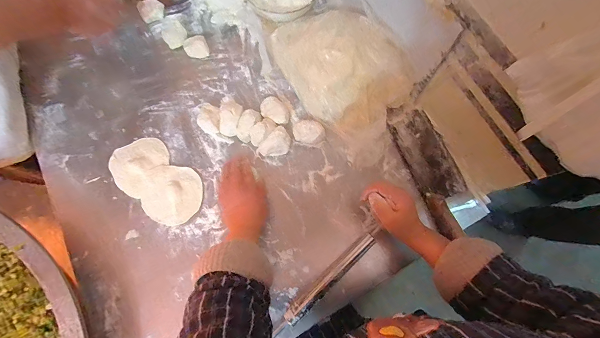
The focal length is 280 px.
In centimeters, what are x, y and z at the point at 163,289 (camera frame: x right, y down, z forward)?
(-23.0, 20.3, 46.5)

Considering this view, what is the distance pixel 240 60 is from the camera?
60.6 centimetres

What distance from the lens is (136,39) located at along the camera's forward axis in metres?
0.612

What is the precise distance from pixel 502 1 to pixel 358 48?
0.721ft

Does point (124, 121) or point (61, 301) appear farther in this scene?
point (124, 121)

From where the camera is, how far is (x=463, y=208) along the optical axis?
53.1cm

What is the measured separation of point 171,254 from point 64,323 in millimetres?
157

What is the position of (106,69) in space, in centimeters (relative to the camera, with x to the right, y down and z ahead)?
(-41.5, -21.4, 59.0)

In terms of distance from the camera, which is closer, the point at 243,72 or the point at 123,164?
the point at 123,164

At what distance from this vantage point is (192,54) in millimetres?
596

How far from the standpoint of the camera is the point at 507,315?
331 millimetres

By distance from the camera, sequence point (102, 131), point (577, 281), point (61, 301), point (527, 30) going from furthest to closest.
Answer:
point (102, 131)
point (577, 281)
point (61, 301)
point (527, 30)

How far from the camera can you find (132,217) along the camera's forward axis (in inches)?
19.45

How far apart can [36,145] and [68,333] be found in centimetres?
36.6

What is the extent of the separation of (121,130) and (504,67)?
67.5 centimetres

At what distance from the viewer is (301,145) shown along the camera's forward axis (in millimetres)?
552

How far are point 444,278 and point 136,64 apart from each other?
2.330 ft

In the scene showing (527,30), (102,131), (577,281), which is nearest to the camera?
(527,30)

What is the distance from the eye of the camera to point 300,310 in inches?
17.56

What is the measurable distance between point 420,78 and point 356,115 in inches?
5.67

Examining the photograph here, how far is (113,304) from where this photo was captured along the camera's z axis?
0.459 m

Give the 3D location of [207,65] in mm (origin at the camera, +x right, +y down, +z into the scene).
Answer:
(-203, -226, 604)

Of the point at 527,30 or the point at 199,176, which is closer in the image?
the point at 527,30
